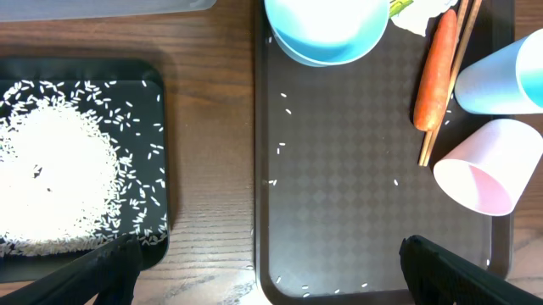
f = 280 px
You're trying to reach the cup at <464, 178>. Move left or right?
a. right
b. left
a. right
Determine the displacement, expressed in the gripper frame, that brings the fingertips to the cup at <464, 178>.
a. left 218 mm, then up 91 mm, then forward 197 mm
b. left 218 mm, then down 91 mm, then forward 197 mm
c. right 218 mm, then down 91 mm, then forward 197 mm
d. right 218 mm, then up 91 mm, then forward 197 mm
c. right 218 mm, then down 91 mm, then forward 197 mm
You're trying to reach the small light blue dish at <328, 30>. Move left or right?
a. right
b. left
a. right
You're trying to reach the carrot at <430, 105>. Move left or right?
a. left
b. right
b. right
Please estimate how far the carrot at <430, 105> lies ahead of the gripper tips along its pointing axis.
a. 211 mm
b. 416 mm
a. 211 mm
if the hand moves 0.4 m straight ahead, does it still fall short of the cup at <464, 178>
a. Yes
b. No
b. No
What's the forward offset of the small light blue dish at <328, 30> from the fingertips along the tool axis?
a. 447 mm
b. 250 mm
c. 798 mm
b. 250 mm
